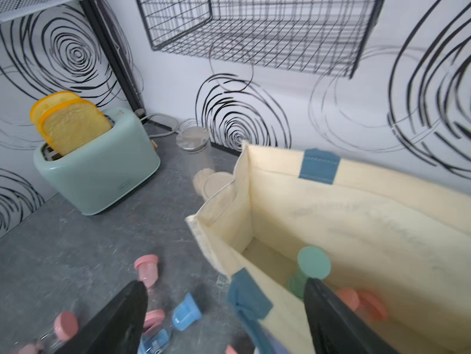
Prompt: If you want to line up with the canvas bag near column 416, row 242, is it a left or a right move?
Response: right

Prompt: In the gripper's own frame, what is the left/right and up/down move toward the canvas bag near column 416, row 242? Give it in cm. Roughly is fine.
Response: right: 21 and down: 7

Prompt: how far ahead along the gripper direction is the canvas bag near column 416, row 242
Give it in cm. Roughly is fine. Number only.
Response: 10

